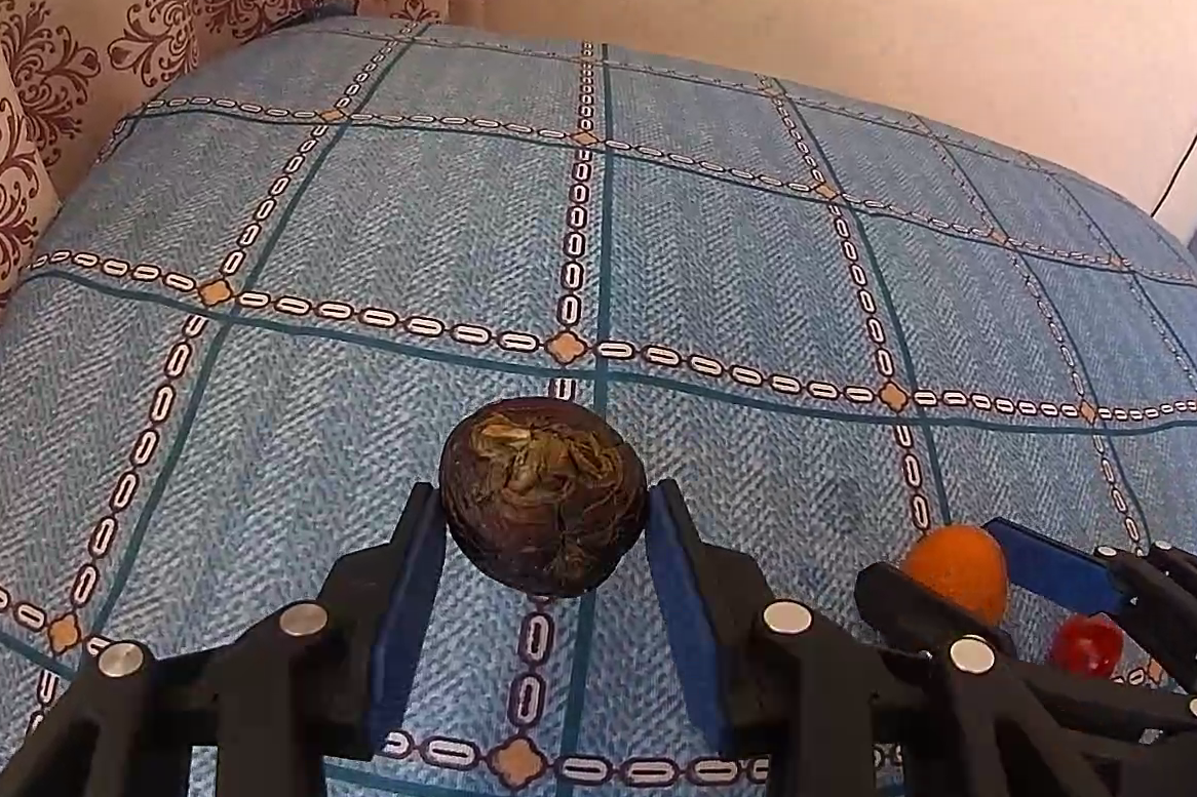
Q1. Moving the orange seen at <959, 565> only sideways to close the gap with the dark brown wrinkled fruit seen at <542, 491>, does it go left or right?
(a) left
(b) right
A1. (a) left

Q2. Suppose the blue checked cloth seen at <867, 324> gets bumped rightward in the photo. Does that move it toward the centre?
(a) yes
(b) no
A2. (b) no

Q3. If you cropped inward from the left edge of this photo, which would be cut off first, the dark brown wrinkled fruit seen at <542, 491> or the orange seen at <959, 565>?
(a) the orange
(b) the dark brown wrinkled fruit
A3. (b) the dark brown wrinkled fruit

